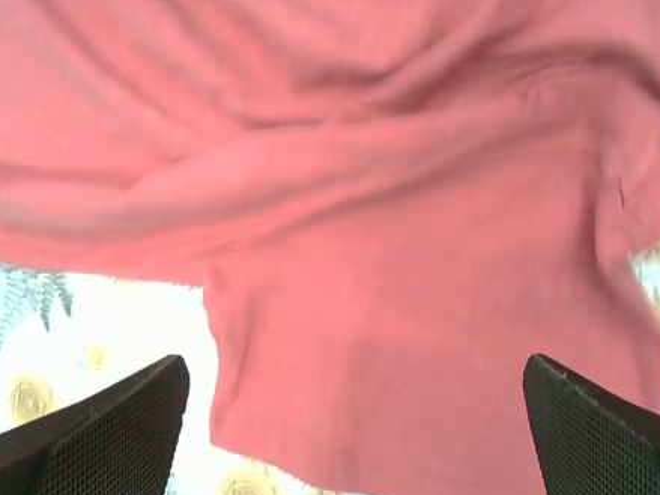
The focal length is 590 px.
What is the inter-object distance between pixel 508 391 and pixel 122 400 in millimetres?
175

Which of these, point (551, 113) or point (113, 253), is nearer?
point (551, 113)

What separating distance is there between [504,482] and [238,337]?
139mm

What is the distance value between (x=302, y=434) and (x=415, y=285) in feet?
0.294

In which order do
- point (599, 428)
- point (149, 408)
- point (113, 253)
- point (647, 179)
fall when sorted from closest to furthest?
point (599, 428), point (149, 408), point (647, 179), point (113, 253)

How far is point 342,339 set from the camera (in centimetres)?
26.7

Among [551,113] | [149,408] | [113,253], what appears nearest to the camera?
[149,408]

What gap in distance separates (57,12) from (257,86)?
0.414 feet

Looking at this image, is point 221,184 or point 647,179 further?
point 221,184

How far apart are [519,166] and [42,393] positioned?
285mm

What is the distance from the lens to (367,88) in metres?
0.260

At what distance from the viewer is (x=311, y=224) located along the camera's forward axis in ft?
0.892

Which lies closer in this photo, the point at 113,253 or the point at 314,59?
the point at 314,59

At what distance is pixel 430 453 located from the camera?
0.253 m

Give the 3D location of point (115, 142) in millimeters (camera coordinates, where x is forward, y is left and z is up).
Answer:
(311, 109, 53)

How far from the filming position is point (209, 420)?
29.6 centimetres

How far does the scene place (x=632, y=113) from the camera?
0.723 ft

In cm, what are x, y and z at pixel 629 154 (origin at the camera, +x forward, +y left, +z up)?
(21.5, -11.1, 3.4)

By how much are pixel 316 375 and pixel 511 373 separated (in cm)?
8.8

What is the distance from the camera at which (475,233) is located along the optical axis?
24.4cm

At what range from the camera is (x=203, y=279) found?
293 mm

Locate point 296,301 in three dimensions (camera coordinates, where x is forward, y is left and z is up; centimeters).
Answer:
(27.5, 1.5, -2.5)

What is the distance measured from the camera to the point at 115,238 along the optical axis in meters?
0.314
